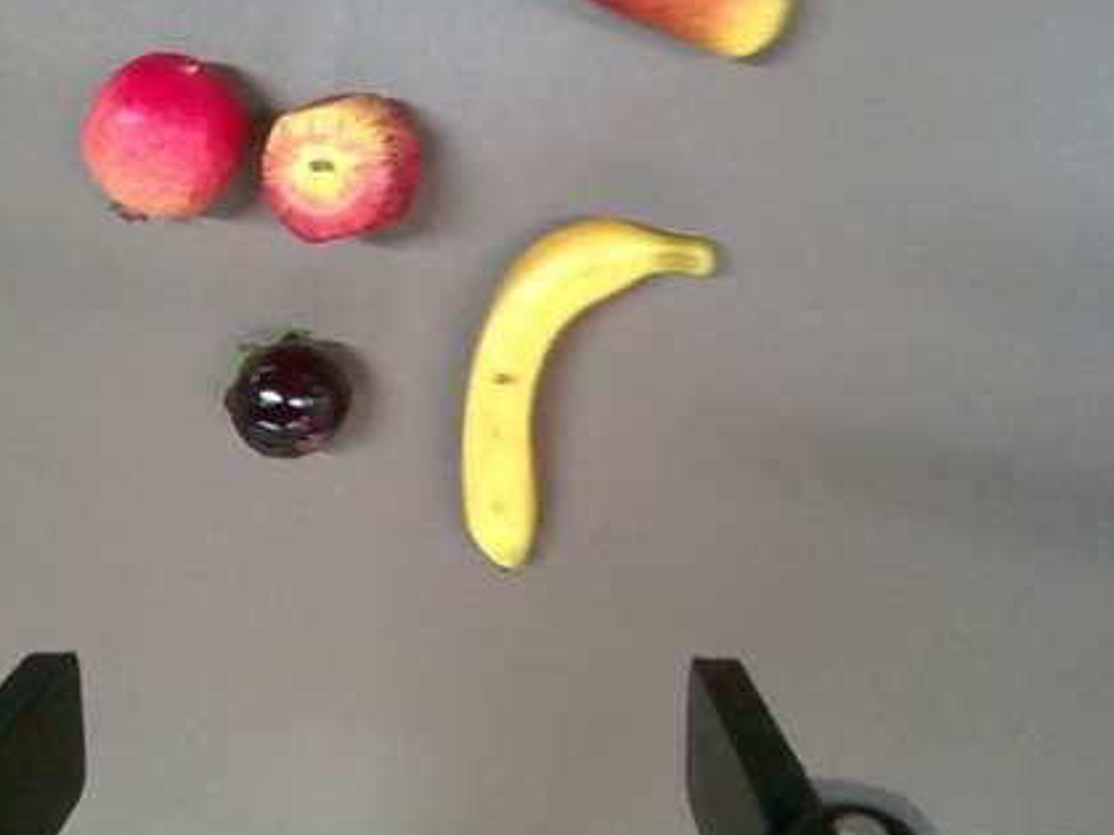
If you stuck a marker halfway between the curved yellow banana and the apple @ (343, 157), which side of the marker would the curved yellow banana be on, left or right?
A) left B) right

B

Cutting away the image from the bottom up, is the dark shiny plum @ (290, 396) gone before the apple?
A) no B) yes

B

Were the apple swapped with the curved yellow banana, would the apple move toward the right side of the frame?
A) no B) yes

B

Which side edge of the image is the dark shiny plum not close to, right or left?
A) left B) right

B

